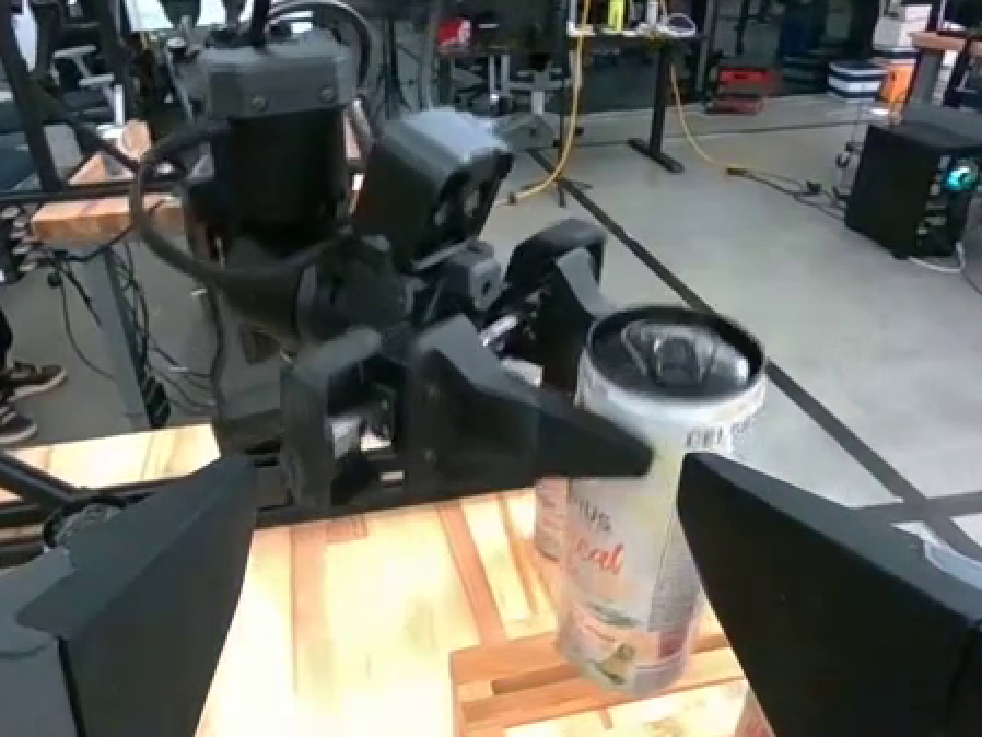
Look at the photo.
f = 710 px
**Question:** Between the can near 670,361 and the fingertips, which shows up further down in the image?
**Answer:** The fingertips

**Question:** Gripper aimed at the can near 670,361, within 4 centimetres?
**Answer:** No

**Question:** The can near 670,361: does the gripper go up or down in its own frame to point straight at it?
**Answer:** Down

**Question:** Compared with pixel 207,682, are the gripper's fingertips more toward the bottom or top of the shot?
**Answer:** Top

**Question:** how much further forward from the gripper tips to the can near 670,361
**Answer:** 0.114 metres

